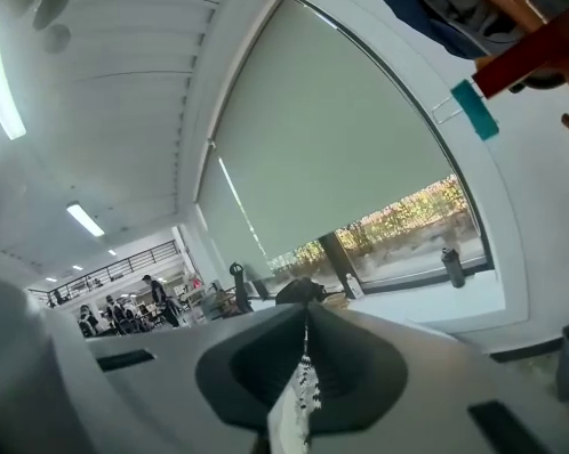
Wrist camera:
Measured from the camera, the spot at pixel column 222, row 307 is 2.34m away.
From the lens, the spot at pixel column 261, row 289 is about 2.43m away.
As far as I can tell, the spot at pixel column 416, row 135 is 0.54m from the camera.
